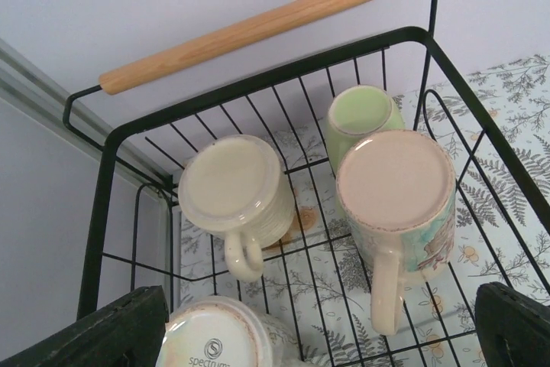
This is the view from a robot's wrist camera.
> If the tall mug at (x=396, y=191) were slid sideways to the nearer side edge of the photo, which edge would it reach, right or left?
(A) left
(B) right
B
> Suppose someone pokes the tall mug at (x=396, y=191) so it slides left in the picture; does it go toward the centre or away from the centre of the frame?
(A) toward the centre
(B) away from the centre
A
